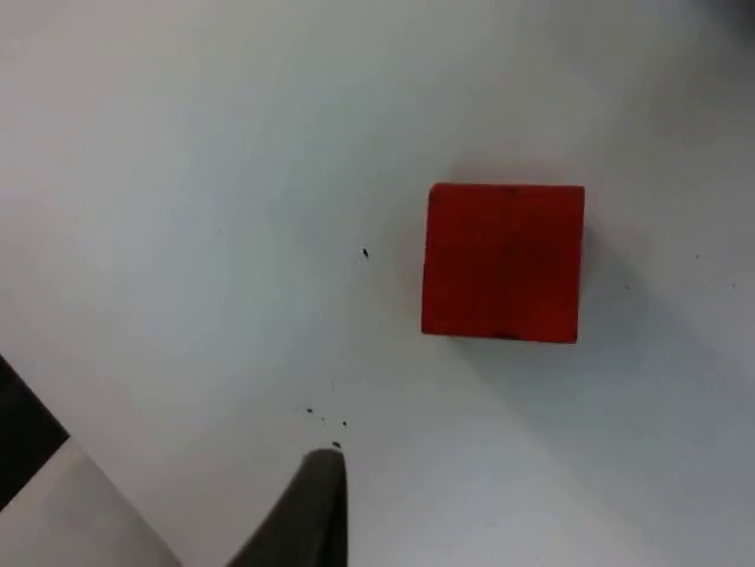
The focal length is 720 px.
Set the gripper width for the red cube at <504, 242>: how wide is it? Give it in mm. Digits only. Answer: 46
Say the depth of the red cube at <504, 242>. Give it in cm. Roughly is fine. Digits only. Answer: 22
